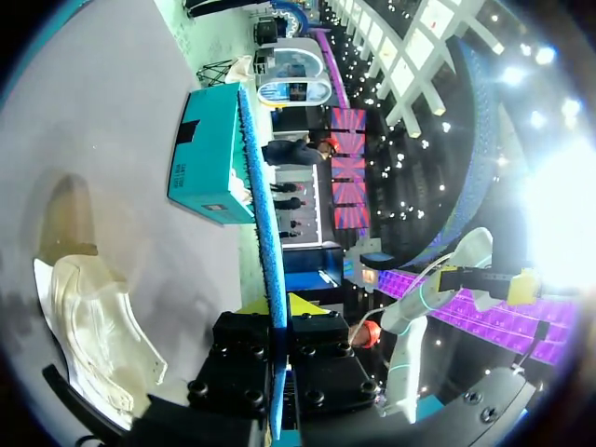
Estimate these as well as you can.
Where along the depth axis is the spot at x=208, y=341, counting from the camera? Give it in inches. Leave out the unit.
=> 17.6
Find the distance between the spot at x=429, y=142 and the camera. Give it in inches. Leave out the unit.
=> 138.3
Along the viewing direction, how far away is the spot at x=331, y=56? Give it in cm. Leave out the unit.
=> 548.9
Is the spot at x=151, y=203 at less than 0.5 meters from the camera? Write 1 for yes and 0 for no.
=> 1
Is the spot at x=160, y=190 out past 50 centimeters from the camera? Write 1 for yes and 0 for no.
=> 0
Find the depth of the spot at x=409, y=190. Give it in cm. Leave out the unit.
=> 454.3
